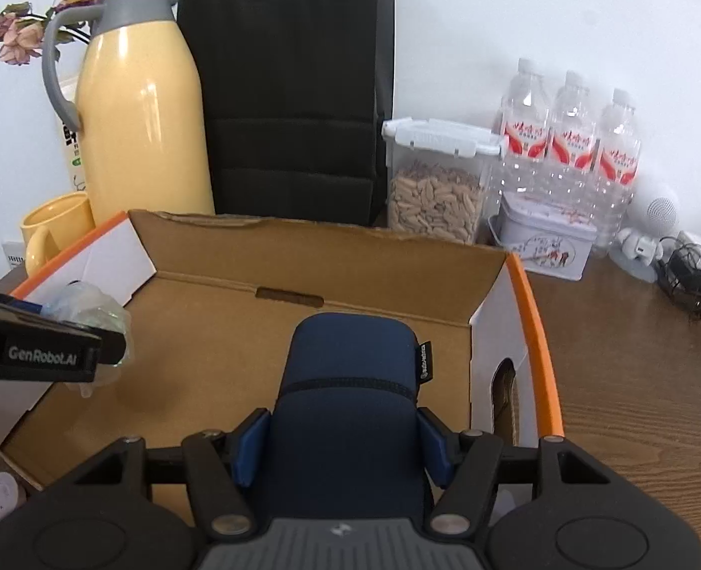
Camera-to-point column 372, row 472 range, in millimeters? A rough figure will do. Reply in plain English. Its depth is about 99mm.
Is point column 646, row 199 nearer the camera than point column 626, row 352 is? nope
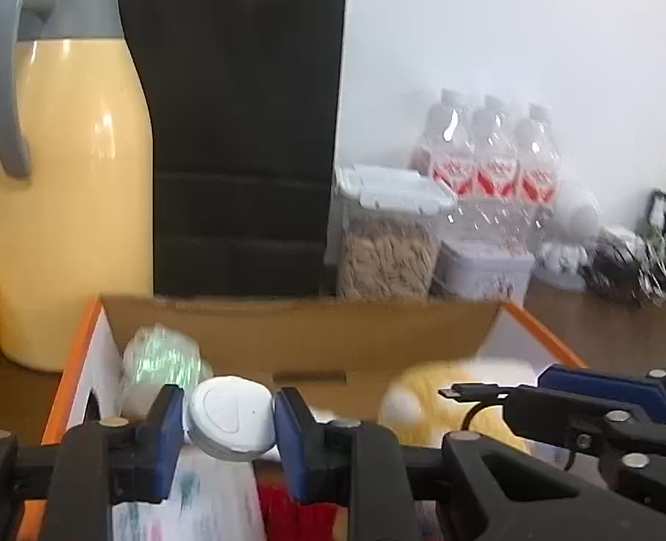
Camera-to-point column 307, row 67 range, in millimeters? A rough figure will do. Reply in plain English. Its depth is about 476mm.
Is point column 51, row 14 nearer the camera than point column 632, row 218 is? yep
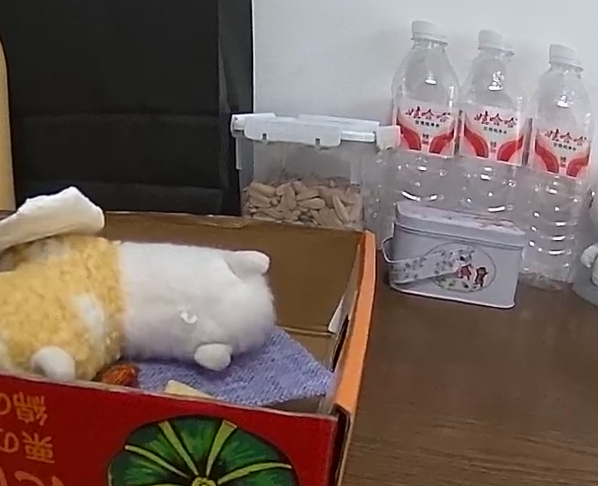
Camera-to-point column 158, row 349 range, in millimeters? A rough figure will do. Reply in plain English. Its depth is about 261mm.
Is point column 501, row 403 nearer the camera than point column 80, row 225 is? nope
